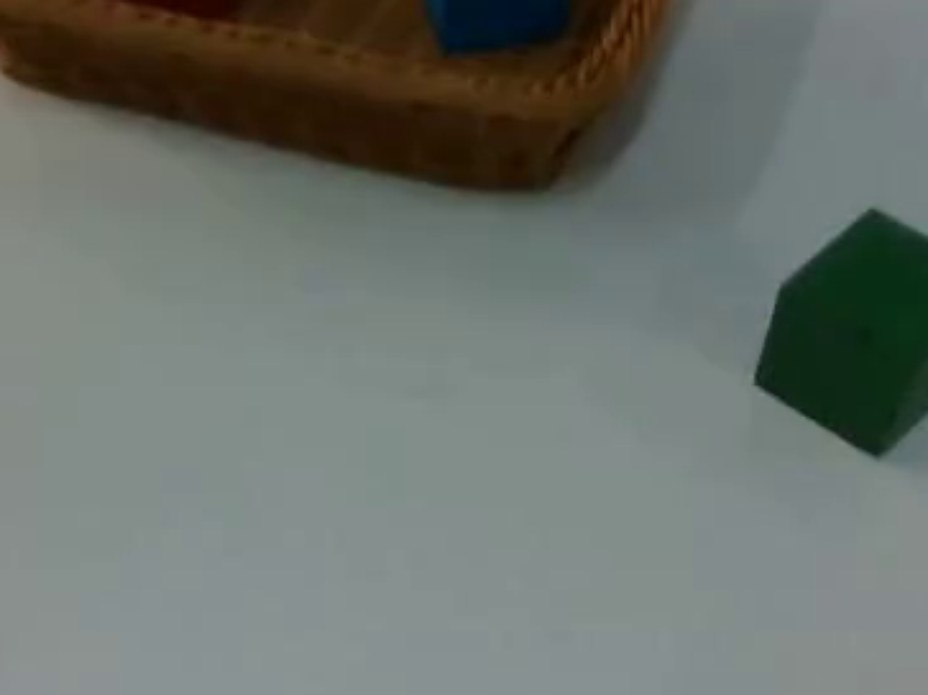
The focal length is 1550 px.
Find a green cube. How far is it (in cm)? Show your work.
Position in the image: (878, 325)
Endpoints: (821, 426), (923, 234)
Size in the image = √((923 - 821)² + (426 - 234)²) = 217 px
Real size ≈ 6.6 cm
Distance = focal length · real size / size in the image = 1550 · 6.6 / 217 = 47.1 cm
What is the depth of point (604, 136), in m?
0.60
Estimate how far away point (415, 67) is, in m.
0.53
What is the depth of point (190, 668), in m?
0.46
